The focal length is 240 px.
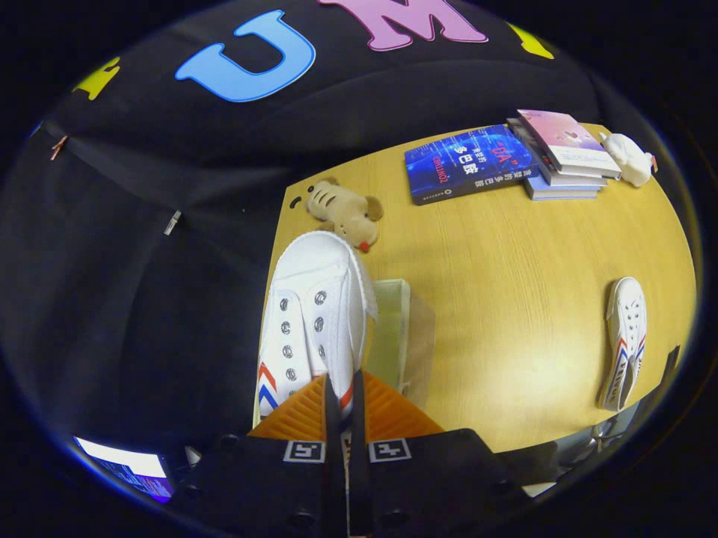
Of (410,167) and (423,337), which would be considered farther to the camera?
(410,167)

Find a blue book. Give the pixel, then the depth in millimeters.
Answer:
[467,164], 409 millimeters

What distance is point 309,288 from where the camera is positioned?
0.149 m

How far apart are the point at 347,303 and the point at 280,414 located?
0.257 ft

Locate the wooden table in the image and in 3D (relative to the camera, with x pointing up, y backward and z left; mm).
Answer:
(505, 298), at (-50, -335, -231)

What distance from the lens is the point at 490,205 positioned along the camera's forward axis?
41.0cm

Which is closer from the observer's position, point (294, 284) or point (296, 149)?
point (294, 284)

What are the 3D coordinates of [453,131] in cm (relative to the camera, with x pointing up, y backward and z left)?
(46.9, -58.2, -28.4)

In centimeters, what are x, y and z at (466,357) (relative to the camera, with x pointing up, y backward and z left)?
(-15.3, -32.8, -16.6)

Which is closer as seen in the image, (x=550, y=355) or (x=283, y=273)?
(x=283, y=273)

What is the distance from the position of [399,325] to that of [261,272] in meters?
0.904

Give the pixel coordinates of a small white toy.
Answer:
(627,159)

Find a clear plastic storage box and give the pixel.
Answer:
[396, 333]

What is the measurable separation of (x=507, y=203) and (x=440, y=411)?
43.3 centimetres

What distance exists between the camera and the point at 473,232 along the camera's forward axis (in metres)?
0.407

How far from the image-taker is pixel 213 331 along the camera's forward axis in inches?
30.26

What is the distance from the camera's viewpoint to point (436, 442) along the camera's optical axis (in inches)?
2.37

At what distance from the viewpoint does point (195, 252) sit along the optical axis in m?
0.804

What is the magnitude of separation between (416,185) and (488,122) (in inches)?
16.28

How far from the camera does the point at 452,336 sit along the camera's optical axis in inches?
13.92

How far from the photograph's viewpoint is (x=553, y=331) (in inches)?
10.67

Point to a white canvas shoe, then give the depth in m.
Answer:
(310, 314), 0.143 m

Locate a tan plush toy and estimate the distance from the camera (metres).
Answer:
(343, 213), 0.490 metres
